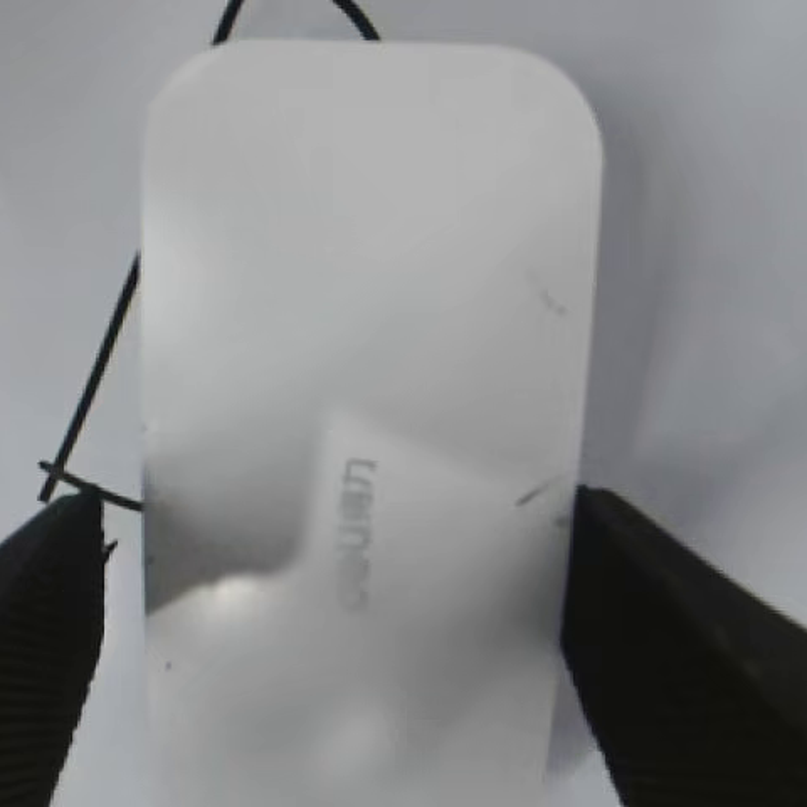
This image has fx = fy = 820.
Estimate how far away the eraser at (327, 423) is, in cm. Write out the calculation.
Physical size ~ 5.9 cm
Edge pixels: (143, 421), (580, 428)
Apparent size = sqrt((580 - 143)**2 + (428 - 421)**2) = 437 px
Depth = focal length * physical size / apparent size = 820 * 5.9 / 437 = 11.1 cm
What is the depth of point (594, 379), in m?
0.143
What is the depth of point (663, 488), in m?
0.147
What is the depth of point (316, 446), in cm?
11.3
